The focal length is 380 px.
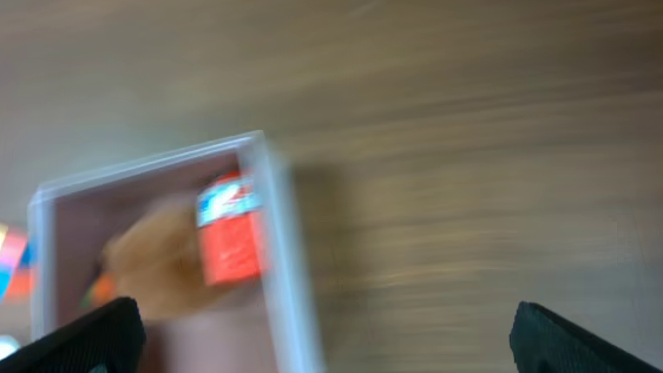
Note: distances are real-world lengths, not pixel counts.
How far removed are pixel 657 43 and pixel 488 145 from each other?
0.184m

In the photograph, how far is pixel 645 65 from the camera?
0.352m

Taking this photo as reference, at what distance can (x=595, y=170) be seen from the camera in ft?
1.114

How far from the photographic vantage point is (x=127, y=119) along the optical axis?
418 millimetres

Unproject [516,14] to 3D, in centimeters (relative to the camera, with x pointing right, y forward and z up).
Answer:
(18.5, 37.9, 17.2)

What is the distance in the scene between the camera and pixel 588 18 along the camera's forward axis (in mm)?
368

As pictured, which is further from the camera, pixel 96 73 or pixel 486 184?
pixel 96 73

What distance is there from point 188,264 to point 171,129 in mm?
171

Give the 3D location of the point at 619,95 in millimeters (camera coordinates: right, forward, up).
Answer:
(265, 350, 84)

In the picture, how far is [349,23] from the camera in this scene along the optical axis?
404 mm

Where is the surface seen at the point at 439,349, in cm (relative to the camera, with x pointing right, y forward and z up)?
(9.2, 32.8, -13.9)

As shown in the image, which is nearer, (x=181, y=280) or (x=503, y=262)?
(x=181, y=280)

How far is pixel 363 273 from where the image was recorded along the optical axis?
1.148ft

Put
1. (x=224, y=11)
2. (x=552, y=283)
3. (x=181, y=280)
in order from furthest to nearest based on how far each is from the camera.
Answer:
(x=224, y=11), (x=552, y=283), (x=181, y=280)

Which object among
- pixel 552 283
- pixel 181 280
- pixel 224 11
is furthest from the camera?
pixel 224 11

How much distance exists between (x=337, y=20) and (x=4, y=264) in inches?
15.81

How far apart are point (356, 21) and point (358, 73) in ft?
0.199

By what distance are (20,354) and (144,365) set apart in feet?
1.149

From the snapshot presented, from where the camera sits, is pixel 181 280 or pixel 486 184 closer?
pixel 181 280

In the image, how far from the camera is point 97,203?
0.359 m

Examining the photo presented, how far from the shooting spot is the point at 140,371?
359mm

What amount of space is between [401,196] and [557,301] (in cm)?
15.6

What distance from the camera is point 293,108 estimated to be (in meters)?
0.393
